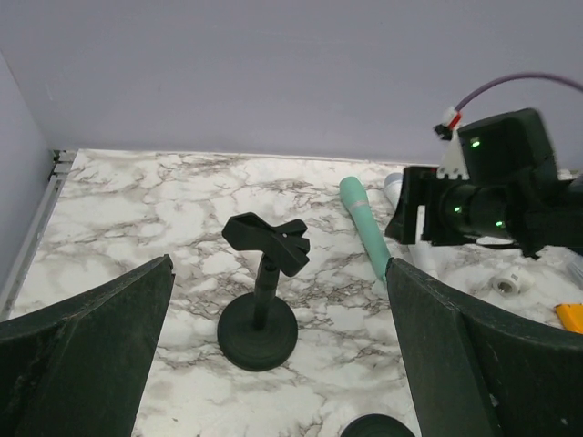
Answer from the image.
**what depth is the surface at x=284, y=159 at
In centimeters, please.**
72.6 cm.

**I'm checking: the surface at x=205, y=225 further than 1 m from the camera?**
No

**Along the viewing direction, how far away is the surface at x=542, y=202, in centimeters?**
About 30.3 cm from the camera.

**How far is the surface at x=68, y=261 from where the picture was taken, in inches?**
The depth is 20.2 in.

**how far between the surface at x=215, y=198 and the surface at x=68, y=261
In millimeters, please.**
approx 243 mm

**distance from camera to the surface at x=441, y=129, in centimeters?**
That's 44.5 cm.

